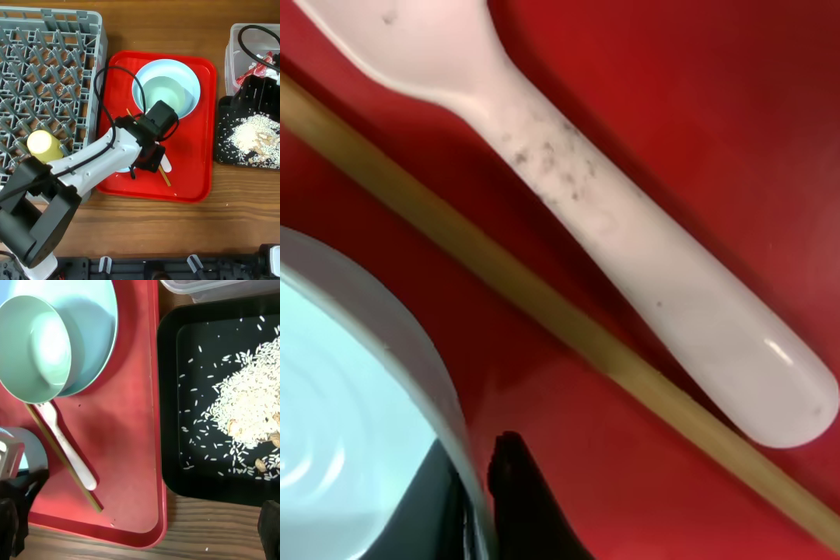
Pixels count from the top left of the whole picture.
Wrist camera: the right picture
Prompt: What's the distance to the chopstick at (499, 270) from the camera position?
Response: 4.0 in.

Prompt: Which lies at the greater depth: the spot at pixel (761, 284) or the spot at pixel (557, 34)?
Response: The spot at pixel (761, 284).

Prompt: The spot at pixel (793, 146) is it farther from camera than the spot at pixel (676, 489)? True or false?
Response: False.

Prompt: Guess how far the spot at pixel (299, 492) is from the lens.
Response: 4.4 in.

Prompt: The spot at pixel (581, 423) is how far from the camera?
Response: 4.7 in.

Prompt: Is the spot at pixel (828, 384) more than 2 in from where the picture was taken? True or false?
Response: True.

Prompt: Compute the norm of the vector from the spot at pixel (299, 492) to the chopstick at (499, 270).
Response: 2.8 in.

Prompt: The spot at pixel (828, 384) and the spot at pixel (581, 423): distance?
Response: 2.2 in.

